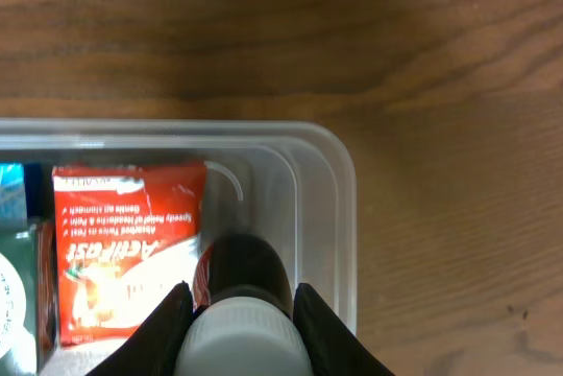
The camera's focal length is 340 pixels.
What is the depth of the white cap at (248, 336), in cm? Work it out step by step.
True size ~ 2.5 cm
Edge pixels: (186, 336), (299, 336)
Size in the image = 299 - 186 = 113 px
Distance = focal length * true size / size in the image = 340 * 2.5 / 113 = 7.5 cm
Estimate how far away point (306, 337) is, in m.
0.074
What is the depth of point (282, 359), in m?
0.069
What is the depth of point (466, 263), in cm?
24.7
